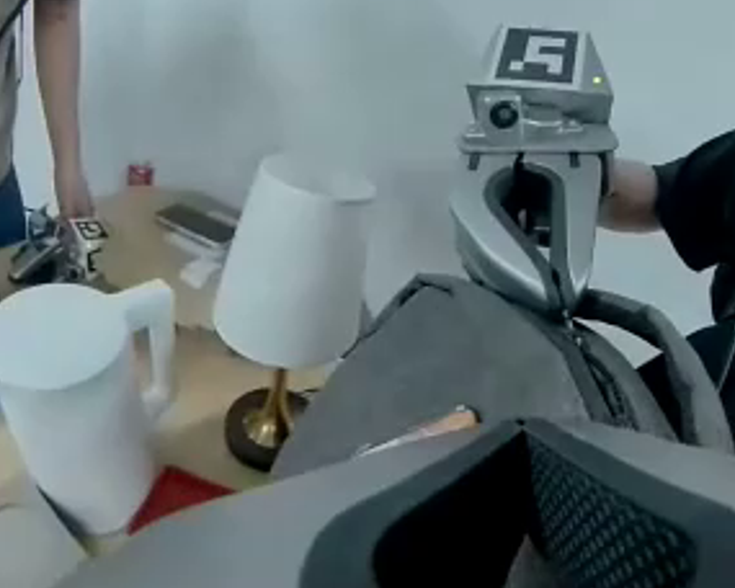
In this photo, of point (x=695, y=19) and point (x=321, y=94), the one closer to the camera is point (x=695, y=19).
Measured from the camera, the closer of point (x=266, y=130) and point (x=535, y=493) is point (x=535, y=493).
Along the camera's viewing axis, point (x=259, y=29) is 67 cm out.
